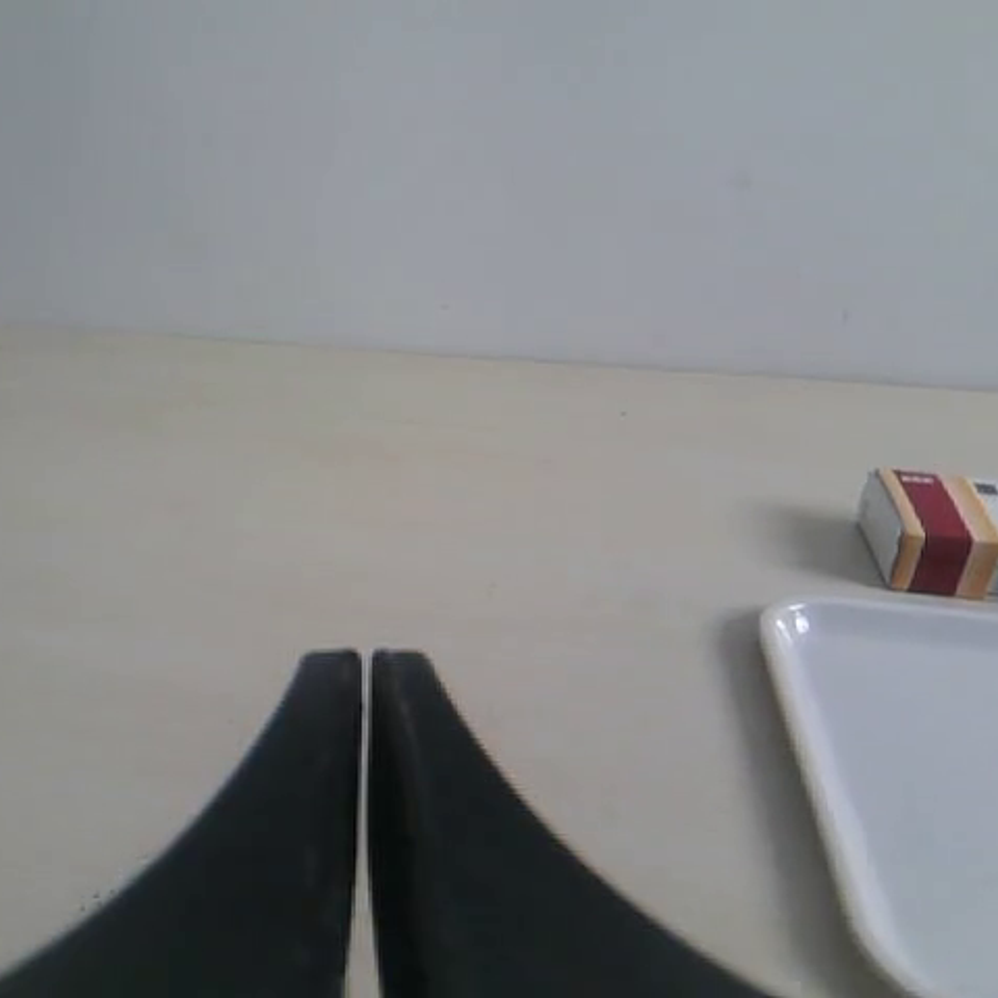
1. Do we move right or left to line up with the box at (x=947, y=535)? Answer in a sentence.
Relative to the gripper, the box is on the right.
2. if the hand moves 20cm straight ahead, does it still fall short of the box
yes
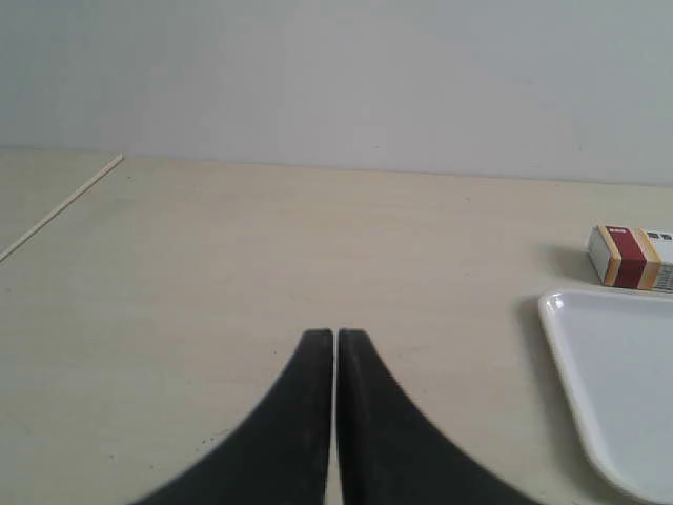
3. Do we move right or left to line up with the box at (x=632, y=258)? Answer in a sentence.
Relative to the gripper, the box is on the right.
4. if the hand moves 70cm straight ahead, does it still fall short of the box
no
